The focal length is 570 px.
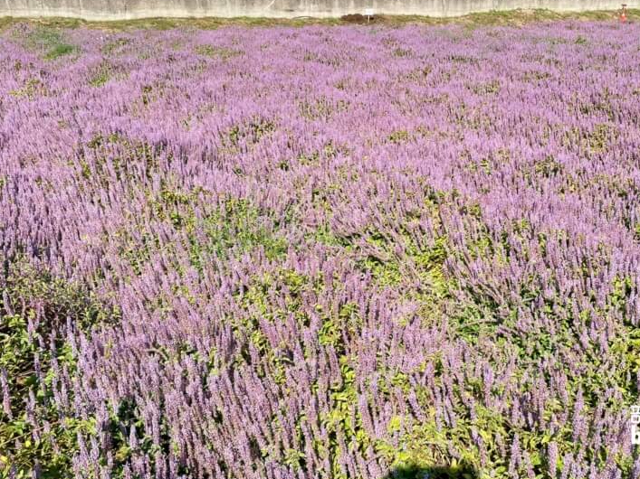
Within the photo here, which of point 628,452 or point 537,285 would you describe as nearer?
point 628,452

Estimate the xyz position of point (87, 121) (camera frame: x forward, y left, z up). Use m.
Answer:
(6.68, 2.68, 1.37)

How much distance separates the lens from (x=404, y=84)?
8.77 m

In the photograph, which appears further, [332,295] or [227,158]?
[227,158]

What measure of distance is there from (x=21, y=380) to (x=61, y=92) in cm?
674

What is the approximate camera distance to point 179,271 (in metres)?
3.55

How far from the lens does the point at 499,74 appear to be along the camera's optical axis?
370 inches

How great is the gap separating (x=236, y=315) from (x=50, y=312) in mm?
1012

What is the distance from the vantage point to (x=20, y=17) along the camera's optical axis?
18.9 m

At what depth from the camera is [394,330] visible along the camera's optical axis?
283 cm

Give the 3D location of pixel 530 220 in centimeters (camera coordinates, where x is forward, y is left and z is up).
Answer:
(383, -145, 13)

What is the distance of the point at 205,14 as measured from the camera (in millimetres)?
20452

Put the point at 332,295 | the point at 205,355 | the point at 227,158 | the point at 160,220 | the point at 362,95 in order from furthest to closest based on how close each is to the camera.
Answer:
1. the point at 362,95
2. the point at 227,158
3. the point at 160,220
4. the point at 332,295
5. the point at 205,355

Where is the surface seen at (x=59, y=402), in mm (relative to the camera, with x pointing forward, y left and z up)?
(2387, 1056, -663)

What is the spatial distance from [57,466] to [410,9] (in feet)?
76.3

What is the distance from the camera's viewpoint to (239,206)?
4.39 m

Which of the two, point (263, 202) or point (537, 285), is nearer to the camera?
point (537, 285)

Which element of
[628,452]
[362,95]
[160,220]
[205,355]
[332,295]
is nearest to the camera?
[628,452]

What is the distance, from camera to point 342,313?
3.07 metres

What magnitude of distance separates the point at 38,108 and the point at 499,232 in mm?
6162

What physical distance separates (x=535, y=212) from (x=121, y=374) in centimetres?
281

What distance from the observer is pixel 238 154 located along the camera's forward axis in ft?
18.9

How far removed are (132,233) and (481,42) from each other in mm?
11975
